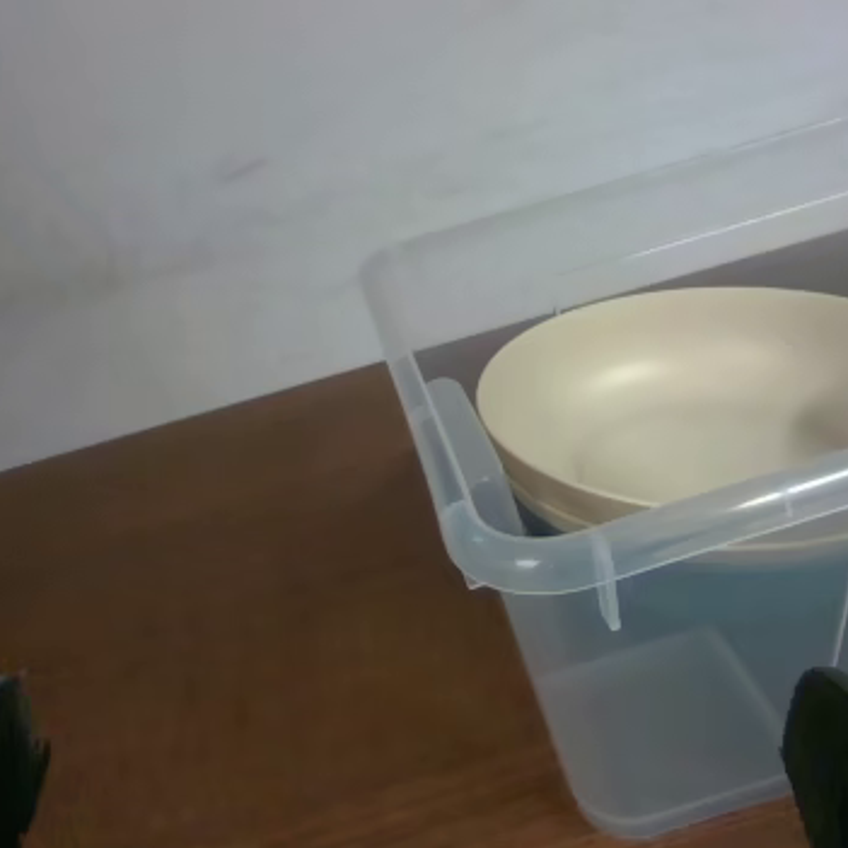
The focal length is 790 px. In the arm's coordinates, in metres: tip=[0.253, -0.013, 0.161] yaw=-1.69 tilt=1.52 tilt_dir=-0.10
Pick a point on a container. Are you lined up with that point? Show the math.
Container: pixel (668, 639)
Spot straight below the gripper: below the picture
Gap right in the picture ≈ 0.045 m
Gap up in the picture ≈ 0.083 m
Picture right, in the arm's axes = (cos(yaw), sin(yaw)) = (cos(-1.69), sin(-1.69)) = (-0.119, -0.993)
Picture up, in the arm's axes = (-sin(yaw), cos(yaw)) = (0.993, -0.119)
Move = gap right × picture right + gap up × picture up = 0.045 × (-0.119, -0.993) + 0.083 × (0.993, -0.119) = (0.077, -0.055) m
Goal = tip + move = (0.253, -0.013) + (0.077, -0.055) = (0.330, -0.068) m
Distance to move = √(0.077² + (-0.055)²) = 0.095 m
Lined up (within 0.02 m)? 0.095 ≥ 0.02, so no
